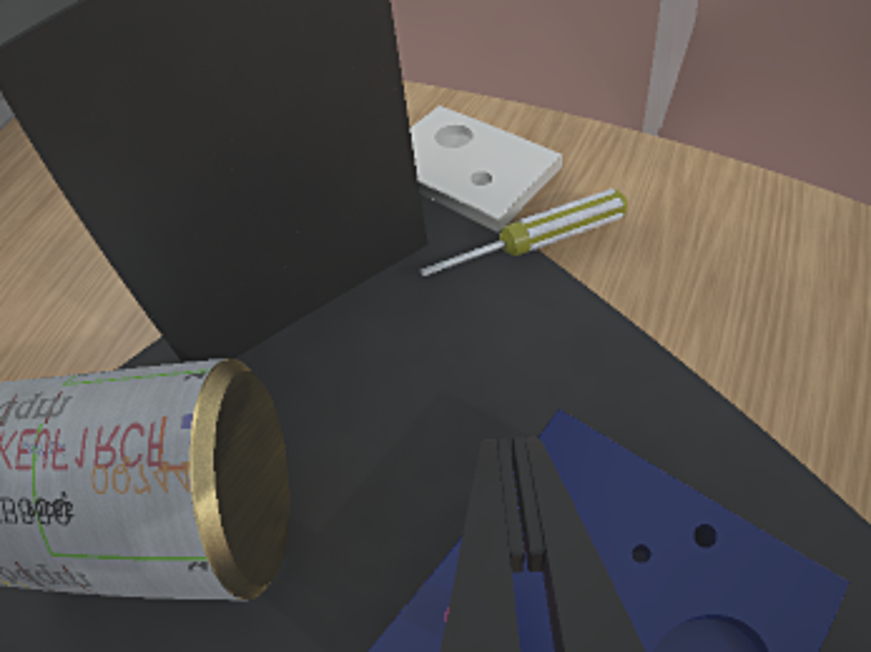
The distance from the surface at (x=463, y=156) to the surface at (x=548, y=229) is 7 cm.
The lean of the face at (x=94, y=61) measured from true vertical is 0°.
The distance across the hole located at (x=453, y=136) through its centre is 2 cm.
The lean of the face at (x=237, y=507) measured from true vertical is 0°.
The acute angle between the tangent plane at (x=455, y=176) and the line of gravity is 90°.
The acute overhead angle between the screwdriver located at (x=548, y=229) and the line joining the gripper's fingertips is 22°.
